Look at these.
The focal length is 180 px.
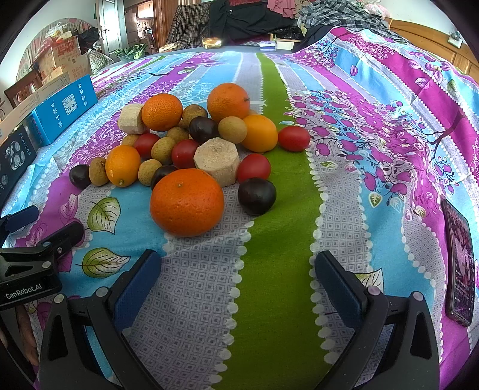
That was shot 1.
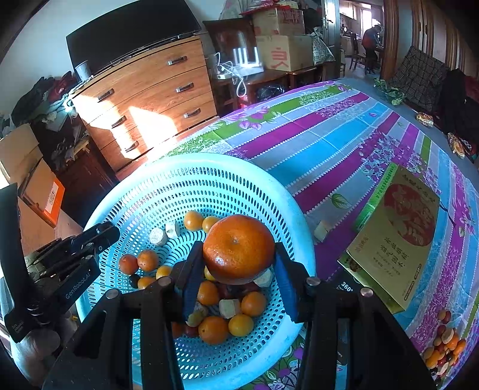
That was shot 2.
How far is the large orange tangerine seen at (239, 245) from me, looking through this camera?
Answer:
Approximately 10.2 cm
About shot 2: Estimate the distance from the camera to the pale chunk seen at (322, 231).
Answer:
Approximately 28.9 cm
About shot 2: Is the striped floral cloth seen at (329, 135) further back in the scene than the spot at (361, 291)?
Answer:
Yes
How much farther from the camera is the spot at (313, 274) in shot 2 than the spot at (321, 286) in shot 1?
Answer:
7.3 cm
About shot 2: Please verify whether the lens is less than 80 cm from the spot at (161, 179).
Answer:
Yes
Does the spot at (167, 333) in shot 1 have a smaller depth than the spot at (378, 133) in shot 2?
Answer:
Yes
